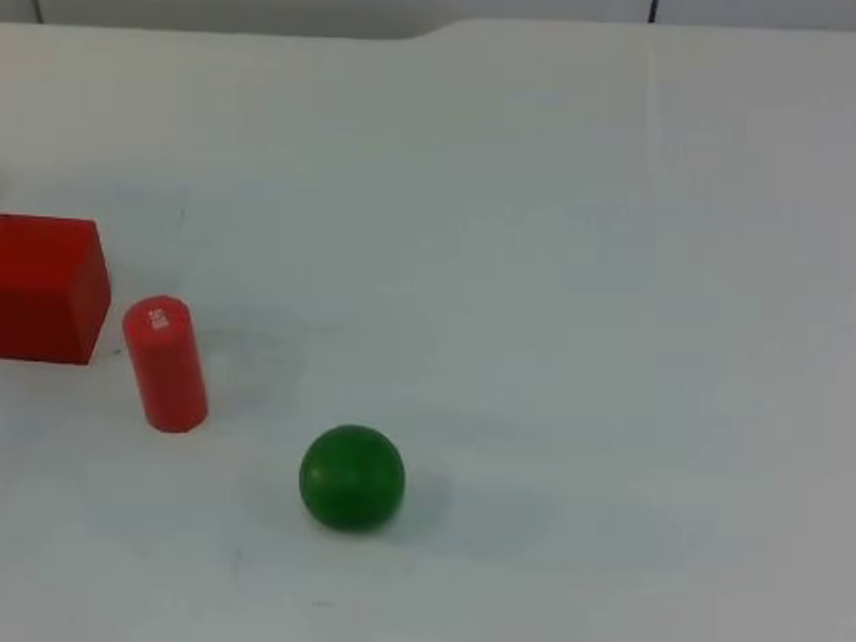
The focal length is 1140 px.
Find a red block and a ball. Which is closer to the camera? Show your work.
Red block: pixel (34, 283), depth ≈ 50.0 cm
Ball: pixel (352, 471), depth ≈ 44.4 cm
Comparison: 44.4 < 50.0
Answer: ball
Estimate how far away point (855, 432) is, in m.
0.486
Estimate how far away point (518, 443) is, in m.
0.490
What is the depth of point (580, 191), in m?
0.600
